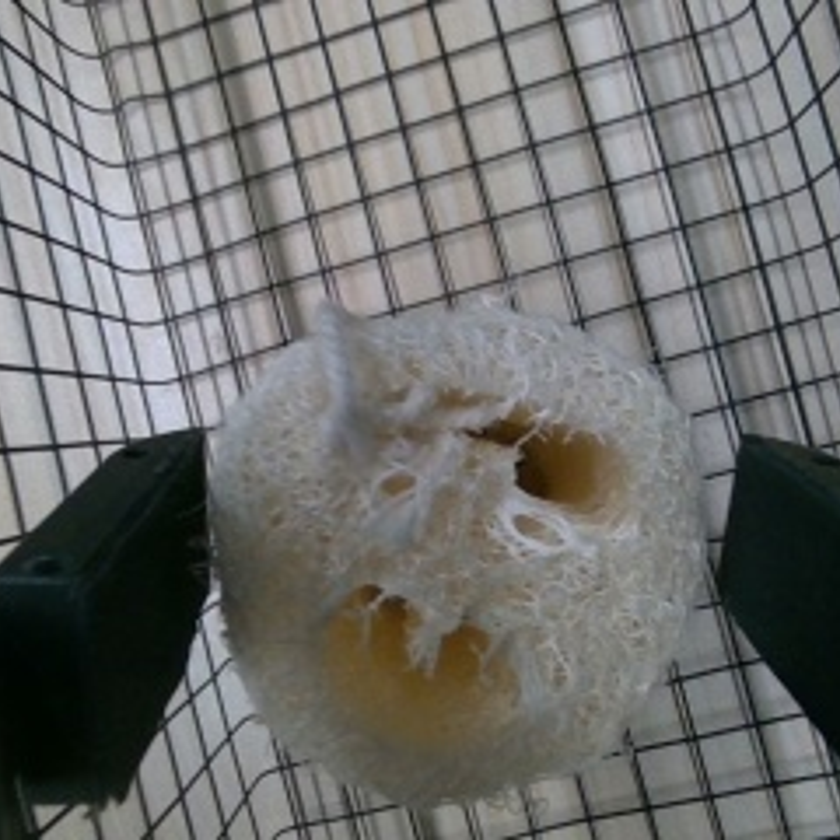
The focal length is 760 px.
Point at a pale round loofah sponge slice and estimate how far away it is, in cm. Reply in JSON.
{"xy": [456, 488], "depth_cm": 7.3}
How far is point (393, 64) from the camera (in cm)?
16.9
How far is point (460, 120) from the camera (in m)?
0.167
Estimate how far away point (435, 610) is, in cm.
7.4
